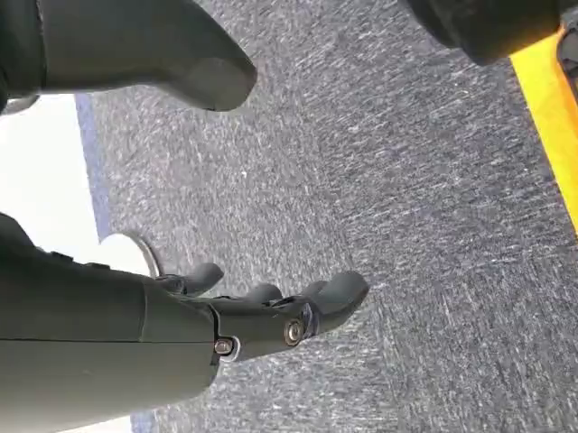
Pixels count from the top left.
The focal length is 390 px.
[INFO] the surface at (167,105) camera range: 40.0 in
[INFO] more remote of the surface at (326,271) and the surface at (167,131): the surface at (167,131)
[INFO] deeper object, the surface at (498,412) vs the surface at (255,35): the surface at (255,35)
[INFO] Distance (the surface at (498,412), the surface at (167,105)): 37.7 in
